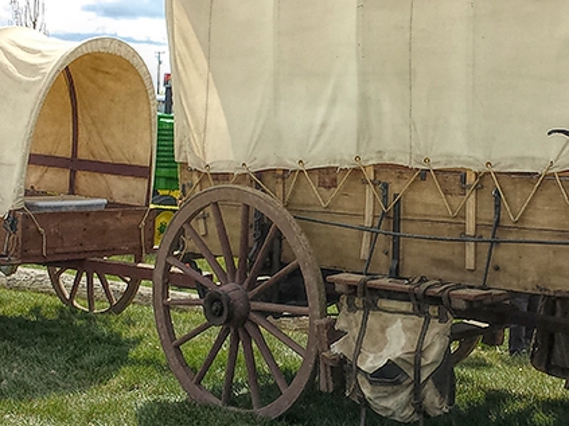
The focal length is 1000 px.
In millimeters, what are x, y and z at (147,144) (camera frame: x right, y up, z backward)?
(-1216, 616, -9069)

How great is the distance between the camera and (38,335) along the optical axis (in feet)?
28.8

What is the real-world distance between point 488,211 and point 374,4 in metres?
1.35

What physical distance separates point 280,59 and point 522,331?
239 cm

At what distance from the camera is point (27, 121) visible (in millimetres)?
7680

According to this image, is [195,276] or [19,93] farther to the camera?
[19,93]

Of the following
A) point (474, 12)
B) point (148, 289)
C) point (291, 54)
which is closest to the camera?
point (474, 12)

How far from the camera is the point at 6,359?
26.0ft

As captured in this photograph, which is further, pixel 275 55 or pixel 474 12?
pixel 275 55

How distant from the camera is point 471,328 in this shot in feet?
19.3

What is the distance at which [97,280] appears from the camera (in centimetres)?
1143

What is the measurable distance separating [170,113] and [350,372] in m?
14.5

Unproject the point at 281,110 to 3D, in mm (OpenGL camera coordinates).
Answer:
(-14, 627, -6121)

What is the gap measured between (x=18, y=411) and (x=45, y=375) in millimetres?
924

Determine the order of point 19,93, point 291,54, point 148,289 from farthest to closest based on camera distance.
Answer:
point 148,289
point 19,93
point 291,54

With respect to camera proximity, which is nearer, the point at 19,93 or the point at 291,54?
the point at 291,54

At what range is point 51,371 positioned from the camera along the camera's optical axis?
7.61 meters

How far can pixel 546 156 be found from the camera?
4.92 meters

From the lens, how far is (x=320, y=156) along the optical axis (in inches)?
233

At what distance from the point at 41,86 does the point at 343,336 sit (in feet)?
11.2

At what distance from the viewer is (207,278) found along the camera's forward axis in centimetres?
646

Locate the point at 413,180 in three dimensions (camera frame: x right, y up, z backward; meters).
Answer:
(0.72, 0.18, -5.51)

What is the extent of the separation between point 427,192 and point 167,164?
11533 mm
